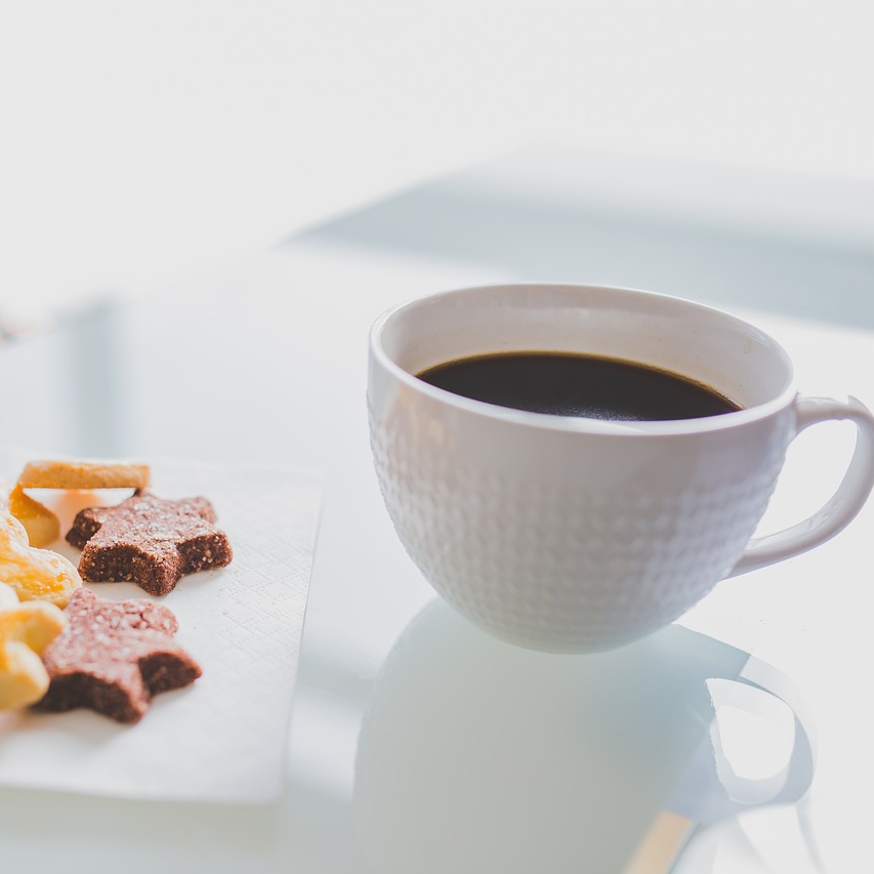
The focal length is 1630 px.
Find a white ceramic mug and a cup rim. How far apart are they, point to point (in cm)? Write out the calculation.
White ceramic mug: pixel (591, 481), depth: about 36.1 cm
Cup rim: pixel (566, 420), depth: about 36.2 cm
Offset in the image plane: about 1.4 cm
Depth offset = 36.2 - 36.1 = 0.1 cm
Total distance = sqrt(offset in the image plane^2 + depth offset^2) = sqrt(1.4^2 + 0.1^2) = 1.4 cm
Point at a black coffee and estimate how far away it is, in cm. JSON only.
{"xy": [579, 386], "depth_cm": 42.7}
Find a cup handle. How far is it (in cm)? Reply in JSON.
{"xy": [841, 495], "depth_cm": 40.2}
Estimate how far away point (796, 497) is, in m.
0.497
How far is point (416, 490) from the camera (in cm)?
39.0
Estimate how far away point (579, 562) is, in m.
0.372
